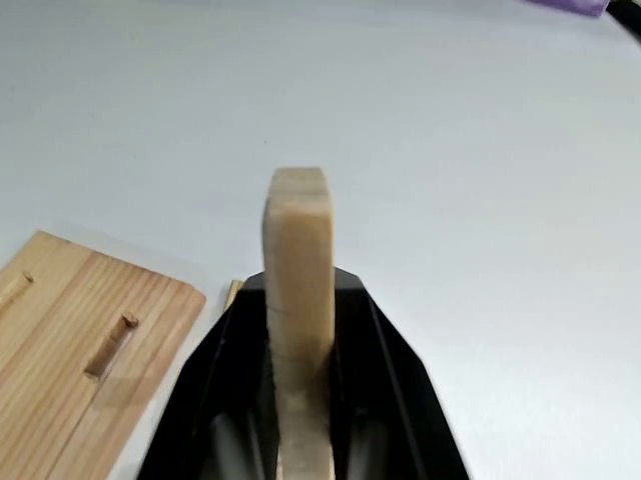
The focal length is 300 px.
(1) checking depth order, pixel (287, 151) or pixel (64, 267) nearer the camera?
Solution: pixel (64, 267)
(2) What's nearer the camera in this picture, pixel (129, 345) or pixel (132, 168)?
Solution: pixel (129, 345)
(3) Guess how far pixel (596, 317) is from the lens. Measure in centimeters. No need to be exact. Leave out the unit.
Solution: 19
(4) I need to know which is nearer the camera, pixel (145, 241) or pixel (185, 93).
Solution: pixel (145, 241)
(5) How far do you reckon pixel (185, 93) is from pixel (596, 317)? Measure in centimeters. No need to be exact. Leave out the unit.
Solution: 40
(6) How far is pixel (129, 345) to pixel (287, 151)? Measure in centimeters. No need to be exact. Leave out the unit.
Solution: 20
